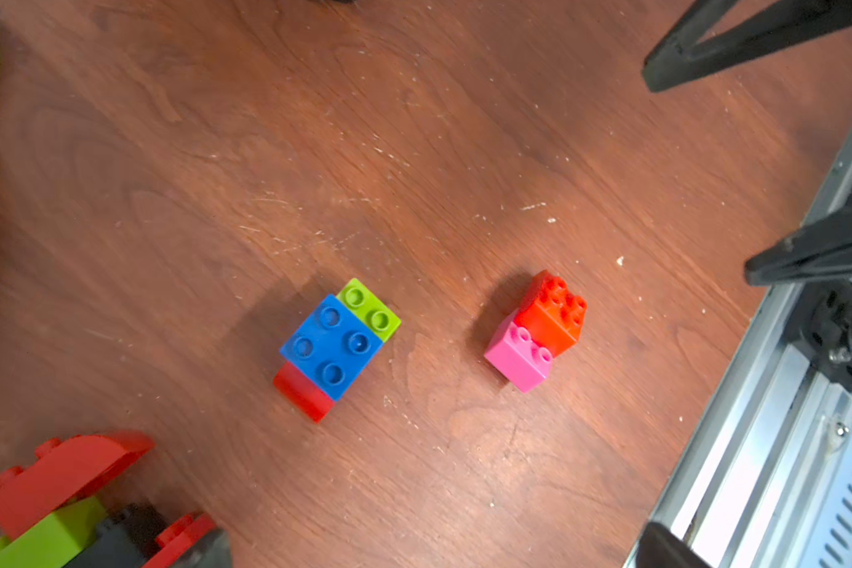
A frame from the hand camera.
Compared with the jaws, the green brick near (23, 563) is off to the left.
The forward offset of the blue brick near (334, 345) from the gripper's fingertips along the approach axis is three inches.
Measured against the claw, the blue brick near (334, 345) lies left.
